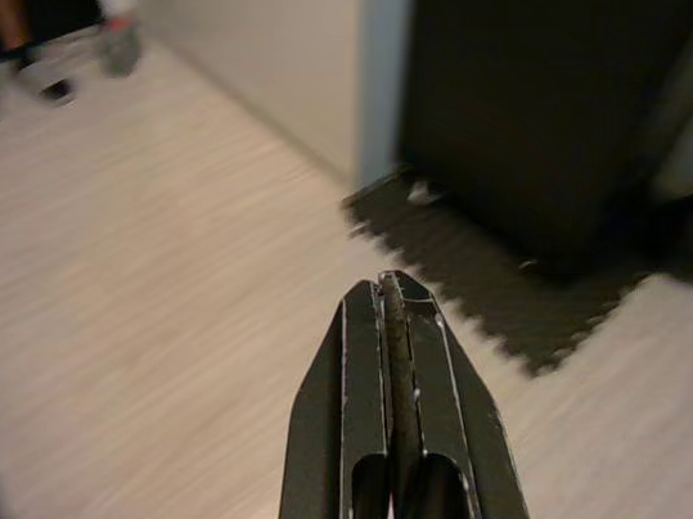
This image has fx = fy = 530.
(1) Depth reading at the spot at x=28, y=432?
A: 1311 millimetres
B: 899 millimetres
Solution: B
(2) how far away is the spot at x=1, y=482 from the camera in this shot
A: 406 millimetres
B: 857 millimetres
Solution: B
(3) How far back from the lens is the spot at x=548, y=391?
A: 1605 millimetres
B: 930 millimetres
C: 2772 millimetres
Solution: B
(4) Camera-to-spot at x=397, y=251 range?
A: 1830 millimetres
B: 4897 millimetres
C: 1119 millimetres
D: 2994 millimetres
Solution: C
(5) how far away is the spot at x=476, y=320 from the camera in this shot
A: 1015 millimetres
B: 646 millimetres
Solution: A
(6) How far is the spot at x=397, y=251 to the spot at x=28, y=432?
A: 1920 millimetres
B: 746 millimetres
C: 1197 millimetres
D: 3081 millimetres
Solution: B
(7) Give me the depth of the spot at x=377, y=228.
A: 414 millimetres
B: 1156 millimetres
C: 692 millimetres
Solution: B
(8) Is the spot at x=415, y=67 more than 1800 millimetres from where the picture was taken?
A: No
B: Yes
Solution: A
